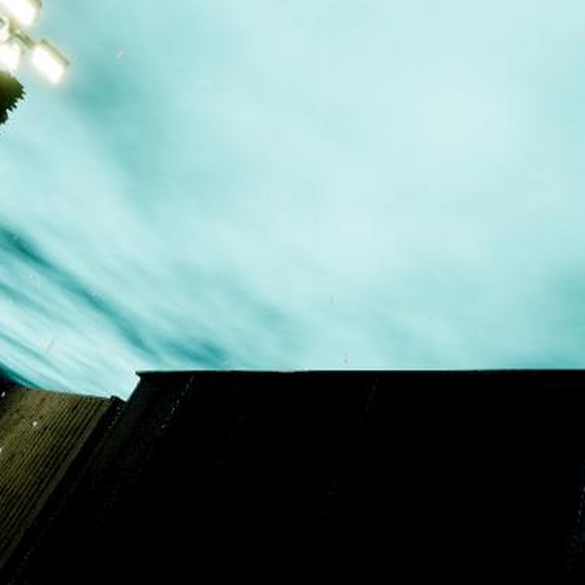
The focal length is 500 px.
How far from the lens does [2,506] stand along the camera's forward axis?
24.1ft

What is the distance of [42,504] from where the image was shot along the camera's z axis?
6012mm

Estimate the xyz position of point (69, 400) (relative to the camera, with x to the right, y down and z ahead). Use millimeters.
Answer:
(-3999, 1937, 8465)

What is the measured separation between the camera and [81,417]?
745cm

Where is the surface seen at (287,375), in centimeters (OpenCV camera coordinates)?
(-7, 61, 352)

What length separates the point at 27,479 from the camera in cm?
736

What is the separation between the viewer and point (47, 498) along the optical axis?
6038mm

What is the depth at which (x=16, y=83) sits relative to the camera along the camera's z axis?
28.2 meters

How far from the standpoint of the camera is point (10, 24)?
401 inches

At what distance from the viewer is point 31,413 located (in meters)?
9.98

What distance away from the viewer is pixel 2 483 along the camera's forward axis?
8119 mm
